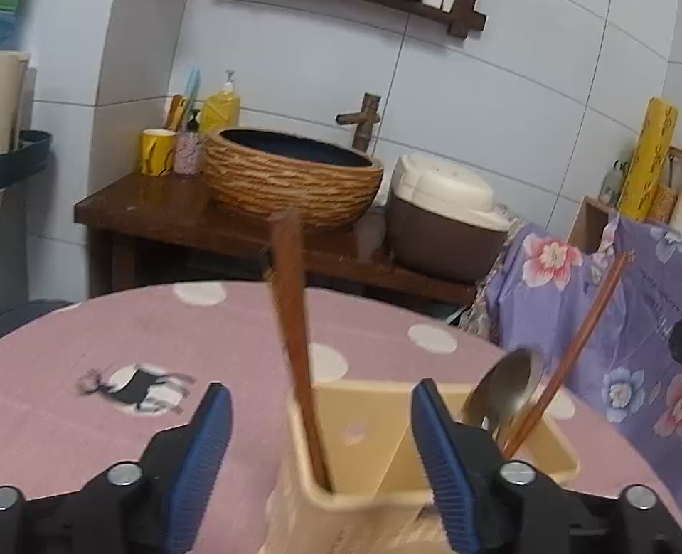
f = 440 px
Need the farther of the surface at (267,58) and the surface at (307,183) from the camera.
The surface at (267,58).
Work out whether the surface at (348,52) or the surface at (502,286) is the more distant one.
The surface at (348,52).
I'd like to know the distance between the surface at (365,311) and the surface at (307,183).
27.2 cm.
